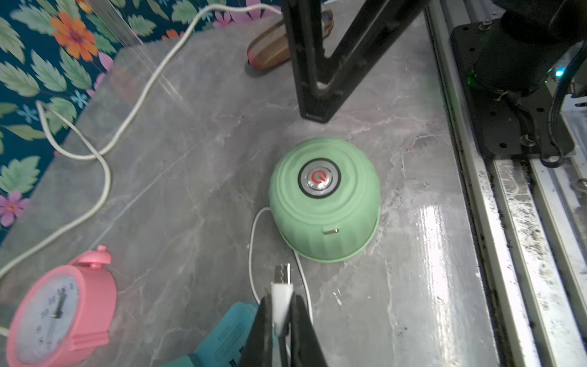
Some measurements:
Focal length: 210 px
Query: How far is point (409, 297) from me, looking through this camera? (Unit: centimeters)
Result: 20.1cm.
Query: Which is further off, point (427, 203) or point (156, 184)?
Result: Point (156, 184).
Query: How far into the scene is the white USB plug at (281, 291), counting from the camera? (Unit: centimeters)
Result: 8.6cm.
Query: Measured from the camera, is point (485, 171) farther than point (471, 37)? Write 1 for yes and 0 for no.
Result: 0
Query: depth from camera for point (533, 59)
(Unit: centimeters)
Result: 20.4cm.
